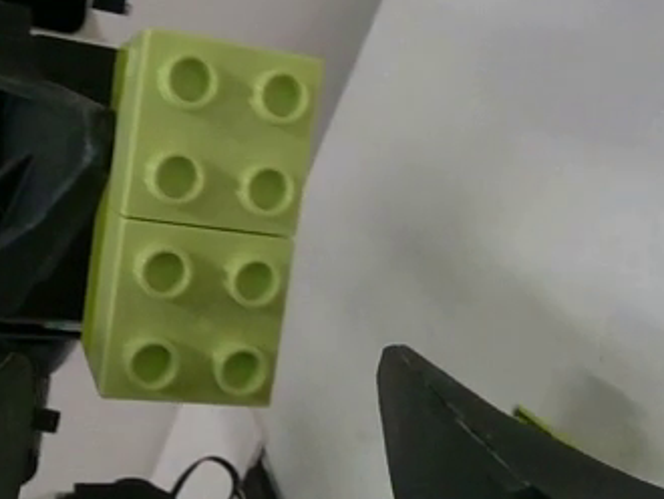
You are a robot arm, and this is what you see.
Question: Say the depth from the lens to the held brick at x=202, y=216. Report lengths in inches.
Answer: 5.4 inches.

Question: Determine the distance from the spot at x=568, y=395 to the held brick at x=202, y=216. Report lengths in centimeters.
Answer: 26.0 centimeters.

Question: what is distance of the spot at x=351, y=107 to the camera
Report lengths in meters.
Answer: 0.642 meters.

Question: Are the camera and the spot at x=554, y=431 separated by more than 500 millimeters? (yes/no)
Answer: No.

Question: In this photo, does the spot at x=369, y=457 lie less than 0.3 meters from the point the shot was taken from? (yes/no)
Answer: No.

